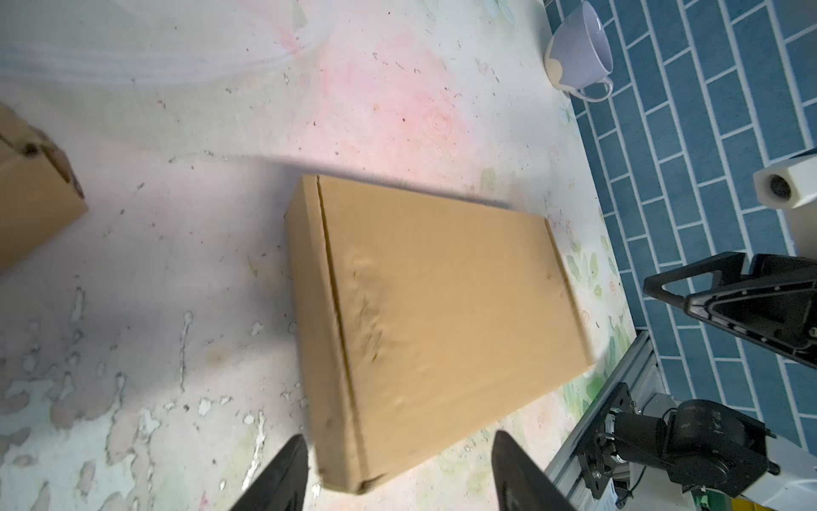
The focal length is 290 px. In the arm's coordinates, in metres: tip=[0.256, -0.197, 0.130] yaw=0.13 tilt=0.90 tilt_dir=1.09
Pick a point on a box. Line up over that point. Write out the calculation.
Box: at (441, 332)
Going straight down, the gripper lands at: (285, 398)
Gap right in the image: about 0.082 m
Gap up in the image: about 0.040 m
Image right, in the arm's axes = (cos(yaw), sin(yaw)) = (cos(0.13), sin(0.13)) = (0.992, 0.130)
Image up, in the arm's axes = (-sin(yaw), cos(yaw)) = (-0.130, 0.992)
Move = gap right * image right + gap up * image up = 0.082 * (0.992, 0.130) + 0.040 * (-0.130, 0.992) = (0.076, 0.050) m
New position = tip + move = (0.256, -0.197) + (0.076, 0.050) = (0.332, -0.147) m
Distance to move = sqrt(0.076^2 + 0.050^2) = 0.091 m
Lined up before moving (within 0.02 m)? 0.091 >= 0.02, so no
